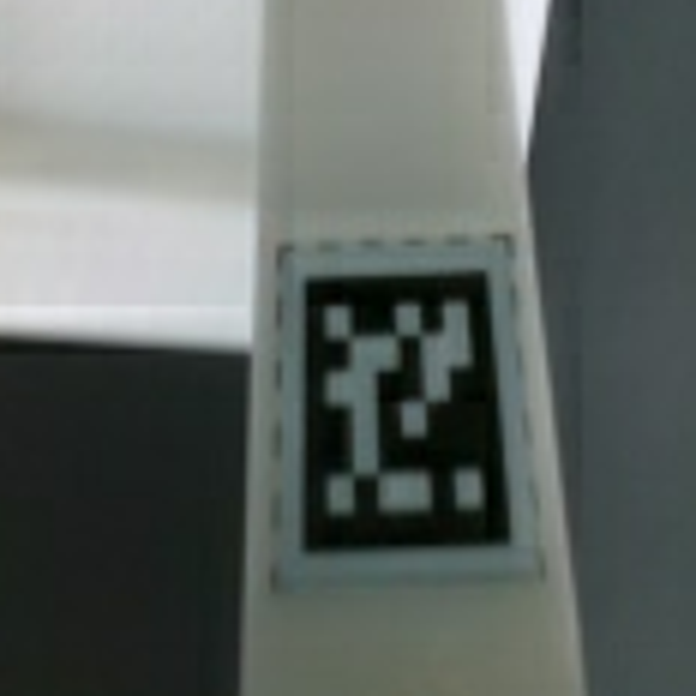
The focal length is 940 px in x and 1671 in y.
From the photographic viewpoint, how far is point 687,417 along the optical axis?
35.6cm

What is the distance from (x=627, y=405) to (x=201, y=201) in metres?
0.167

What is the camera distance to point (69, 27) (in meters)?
0.278

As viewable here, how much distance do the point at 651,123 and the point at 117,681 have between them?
223 mm

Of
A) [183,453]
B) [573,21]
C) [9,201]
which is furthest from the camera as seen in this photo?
[183,453]

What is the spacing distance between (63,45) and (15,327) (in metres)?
0.049

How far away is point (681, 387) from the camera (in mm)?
352

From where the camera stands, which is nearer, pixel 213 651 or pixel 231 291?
pixel 231 291

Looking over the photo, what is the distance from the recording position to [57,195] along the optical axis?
0.270 meters

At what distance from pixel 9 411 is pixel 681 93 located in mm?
230

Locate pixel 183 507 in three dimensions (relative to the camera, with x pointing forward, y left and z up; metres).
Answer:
(0.337, 0.059, -0.032)

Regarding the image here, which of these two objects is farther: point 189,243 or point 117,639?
point 117,639

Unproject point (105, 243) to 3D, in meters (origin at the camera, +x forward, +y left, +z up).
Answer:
(0.276, 0.071, 0.017)

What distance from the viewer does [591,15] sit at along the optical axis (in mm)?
302

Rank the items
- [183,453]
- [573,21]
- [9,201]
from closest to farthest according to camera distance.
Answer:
[9,201] < [573,21] < [183,453]

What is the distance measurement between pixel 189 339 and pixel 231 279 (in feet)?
0.061

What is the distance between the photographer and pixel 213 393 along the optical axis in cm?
32.4

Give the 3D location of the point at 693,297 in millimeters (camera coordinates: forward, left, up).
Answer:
(340, -124, 10)

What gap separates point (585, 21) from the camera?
0.302 m

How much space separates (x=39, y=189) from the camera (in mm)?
269

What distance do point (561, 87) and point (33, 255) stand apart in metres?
0.166

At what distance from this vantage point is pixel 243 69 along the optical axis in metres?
0.289

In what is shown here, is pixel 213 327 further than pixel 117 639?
No
